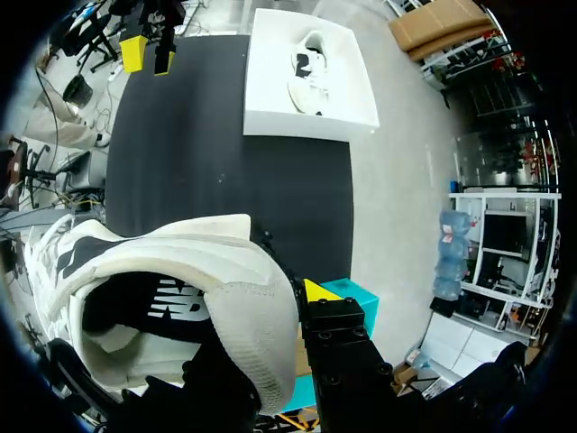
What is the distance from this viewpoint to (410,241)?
1671mm

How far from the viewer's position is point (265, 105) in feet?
1.465

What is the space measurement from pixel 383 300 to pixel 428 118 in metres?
2.280

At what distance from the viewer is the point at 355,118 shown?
0.376m

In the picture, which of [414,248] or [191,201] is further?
[414,248]

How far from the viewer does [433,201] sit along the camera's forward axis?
5.831 feet

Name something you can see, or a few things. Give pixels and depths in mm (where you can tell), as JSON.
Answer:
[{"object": "white box", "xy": [271, 108]}, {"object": "mat", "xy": [225, 171], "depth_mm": 431}]

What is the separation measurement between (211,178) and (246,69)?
34.0 centimetres

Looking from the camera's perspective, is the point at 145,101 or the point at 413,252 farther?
the point at 413,252

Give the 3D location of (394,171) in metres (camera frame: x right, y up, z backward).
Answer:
(0.968, 0.381, -1.563)

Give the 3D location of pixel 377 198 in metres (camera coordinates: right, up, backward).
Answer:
(0.740, 0.126, -1.508)

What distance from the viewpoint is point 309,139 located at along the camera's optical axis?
488 mm

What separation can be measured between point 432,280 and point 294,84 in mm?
2643

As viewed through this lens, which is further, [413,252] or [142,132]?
[413,252]

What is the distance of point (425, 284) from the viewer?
1.828 metres

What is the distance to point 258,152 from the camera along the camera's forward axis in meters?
0.451

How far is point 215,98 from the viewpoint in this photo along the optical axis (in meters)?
0.411

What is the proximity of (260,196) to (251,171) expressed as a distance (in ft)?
0.205
